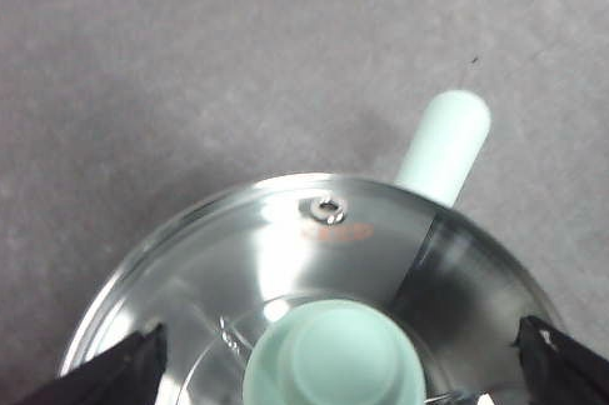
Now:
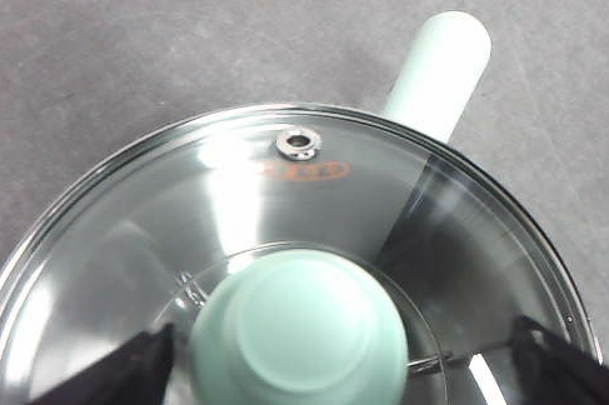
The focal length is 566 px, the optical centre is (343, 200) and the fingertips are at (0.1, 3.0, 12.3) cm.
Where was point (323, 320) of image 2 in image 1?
[361, 358]
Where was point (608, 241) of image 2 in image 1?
[604, 290]
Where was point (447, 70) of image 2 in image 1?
[452, 143]
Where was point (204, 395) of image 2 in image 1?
out of view
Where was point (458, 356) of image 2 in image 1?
[466, 396]
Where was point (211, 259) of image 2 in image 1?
[249, 305]
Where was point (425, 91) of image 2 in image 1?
[434, 160]
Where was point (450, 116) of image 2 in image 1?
[456, 182]
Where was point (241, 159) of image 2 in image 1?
[280, 222]
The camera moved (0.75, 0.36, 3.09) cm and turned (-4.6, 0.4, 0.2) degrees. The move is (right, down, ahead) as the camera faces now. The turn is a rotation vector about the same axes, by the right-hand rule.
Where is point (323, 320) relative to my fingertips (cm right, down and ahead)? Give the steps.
Same point in image 1: (361, 358)
Lens distortion: small
Corrected for the turn = (361, 358) rotated by (4.6, -0.4, -0.2) degrees = (357, 310)
Disparity in x = 357 - 323 = 34 px
Pixels from centre = 357 - 343 = 14 px
Depth = (focal length · move right - pixels from centre · move ahead) / disparity = (566 · 0.75 - 14 · 3.09) / 34 = (424.5 - 43.26) / 34 = 381.24 / 34 = 11.2 cm
Right of the camera = (x - centre x) · depth / focal length = (323 - 343) · 11.2 / 566 = -0.4 cm
Down from the camera = (y - centre y) · depth / focal length = (320 - 200) · 11.2 / 566 = 2.4 cm
From the fingertips = (right, down, depth) - fingertips = (-0.4, 2.4, 11.2) - (0.1, 3.0, 12.3) = (-0.5, -0.6, -1.1) cm
Between the fingers? yes
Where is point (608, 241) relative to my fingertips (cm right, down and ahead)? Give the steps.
Same point in image 1: (604, 290)
Lens distortion: small
Corrected for the turn = (604, 290) rotated by (4.6, -0.4, -0.2) degrees = (597, 243)
Disparity in x = 597 - 608 = -11 px
Pixels from centre = 597 - 343 = 254 px
Depth = (focal length · move right - pixels from centre · move ahead) / disparity = (566 · 0.75 - 254 · 3.09) / (-11) = (424.5 - 784.86) / (-11) = -360.36 / (-11) = 32.8 cm
Right of the camera ≈ 15.2 cm
Down from the camera ≈ 2.4 cm
From the fingertips = (right, down, depth) - fingertips = (15.2, 2.4, 32.8) - (0.1, 3.0, 12.3) = (15.1, -0.6, 20.5) cm
Between the fingers? no
